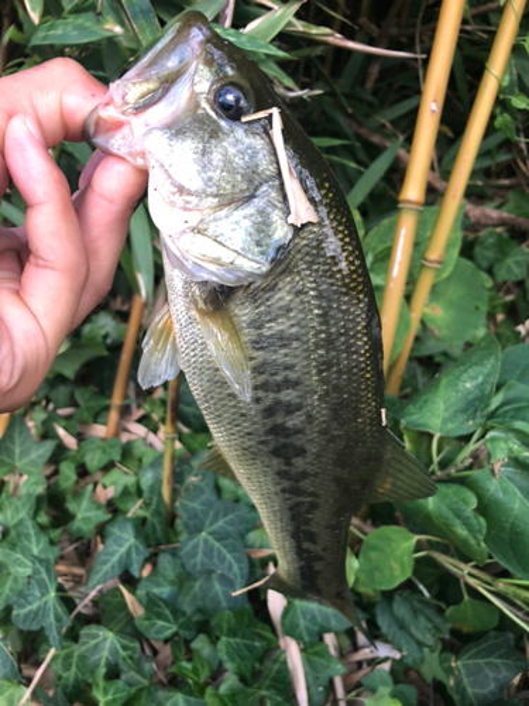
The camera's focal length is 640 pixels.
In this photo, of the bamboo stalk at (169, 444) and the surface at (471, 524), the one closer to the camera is the surface at (471, 524).
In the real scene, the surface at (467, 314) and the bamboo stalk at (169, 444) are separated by 24.4 centimetres, point to point.
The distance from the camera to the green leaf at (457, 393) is 35.2 centimetres.
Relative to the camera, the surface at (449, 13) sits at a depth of 31.2 centimetres.
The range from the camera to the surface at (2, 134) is 24.2 centimetres.
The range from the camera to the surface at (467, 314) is 48.1 centimetres.
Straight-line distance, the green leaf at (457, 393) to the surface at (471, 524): 7.0 centimetres.
